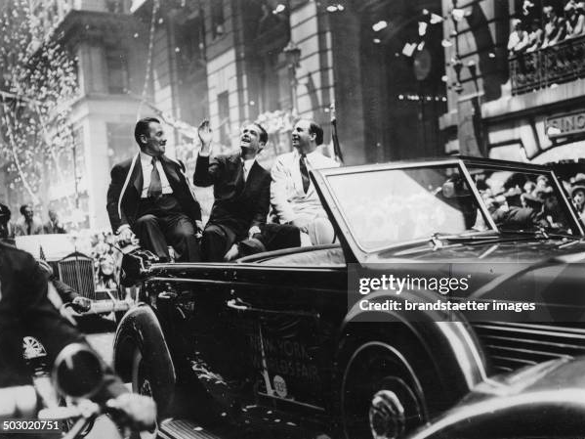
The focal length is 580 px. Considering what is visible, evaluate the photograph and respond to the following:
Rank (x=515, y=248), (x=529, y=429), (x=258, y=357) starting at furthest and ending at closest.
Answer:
(x=258, y=357) > (x=515, y=248) > (x=529, y=429)

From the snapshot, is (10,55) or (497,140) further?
(497,140)

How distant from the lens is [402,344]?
1606mm

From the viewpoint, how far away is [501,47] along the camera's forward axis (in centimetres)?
358

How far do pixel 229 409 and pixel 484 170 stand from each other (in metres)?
1.41

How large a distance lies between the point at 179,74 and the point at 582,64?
106 inches

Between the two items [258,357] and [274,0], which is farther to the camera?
[274,0]

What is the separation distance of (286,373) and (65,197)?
251 centimetres

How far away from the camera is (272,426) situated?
7.07 ft

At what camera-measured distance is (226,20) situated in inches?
140

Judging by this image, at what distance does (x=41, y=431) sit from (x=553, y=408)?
1.85 m

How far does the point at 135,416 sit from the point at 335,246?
119cm

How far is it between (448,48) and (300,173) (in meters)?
1.24

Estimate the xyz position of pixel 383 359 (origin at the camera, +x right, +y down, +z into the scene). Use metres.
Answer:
(0.26, 0.40, 1.67)

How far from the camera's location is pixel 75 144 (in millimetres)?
3922

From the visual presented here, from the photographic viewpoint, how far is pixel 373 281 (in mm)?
1727

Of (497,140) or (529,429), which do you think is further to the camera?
(497,140)

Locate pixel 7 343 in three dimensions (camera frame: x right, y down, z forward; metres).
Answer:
(-1.00, 0.44, 2.04)

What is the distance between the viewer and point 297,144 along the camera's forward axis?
9.27ft

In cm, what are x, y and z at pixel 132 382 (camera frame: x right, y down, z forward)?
(-82, 84, 297)

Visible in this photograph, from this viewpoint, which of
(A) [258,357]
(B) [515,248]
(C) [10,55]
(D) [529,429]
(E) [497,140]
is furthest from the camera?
(E) [497,140]

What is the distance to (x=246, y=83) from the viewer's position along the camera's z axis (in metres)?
3.88

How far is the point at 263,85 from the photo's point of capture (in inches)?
154
